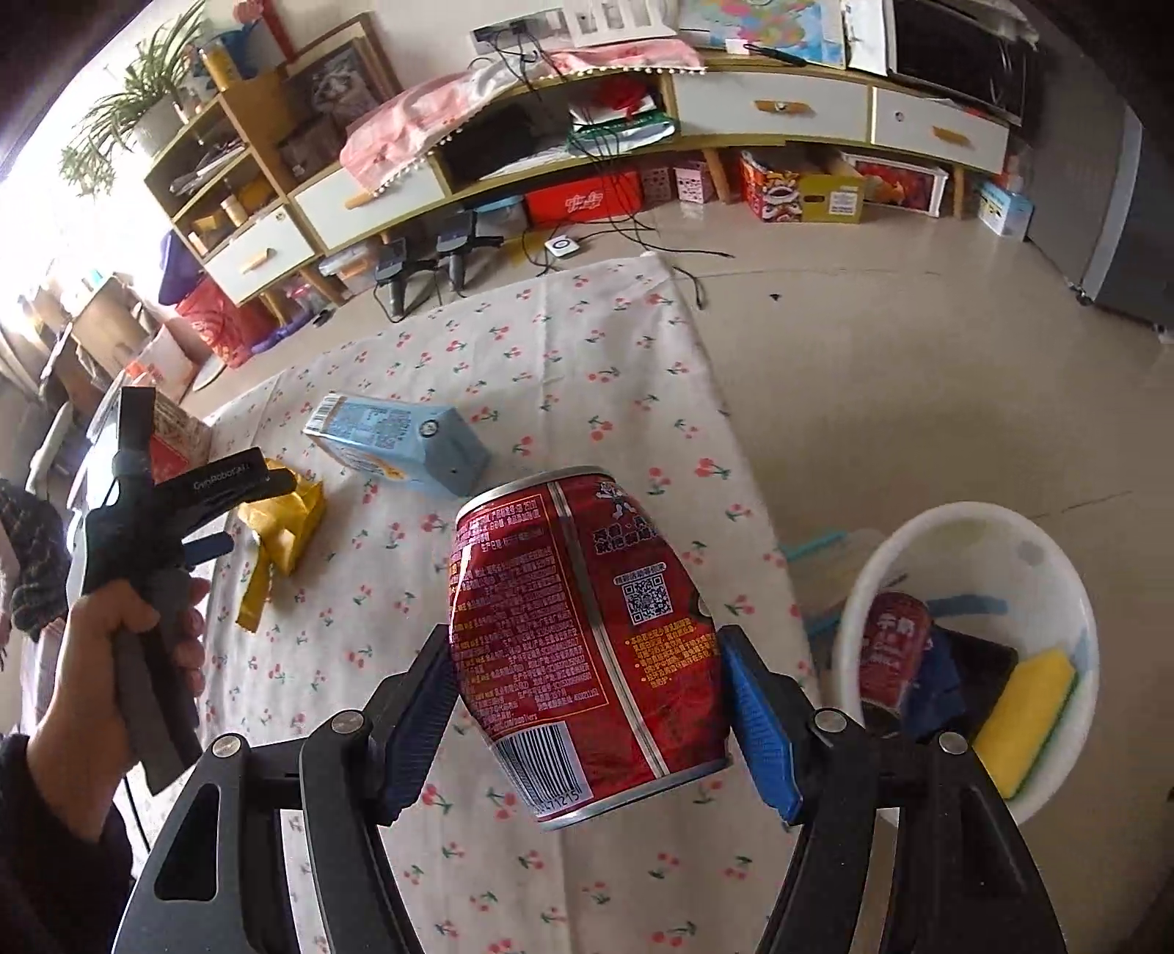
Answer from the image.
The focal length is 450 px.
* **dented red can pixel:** [580, 639]
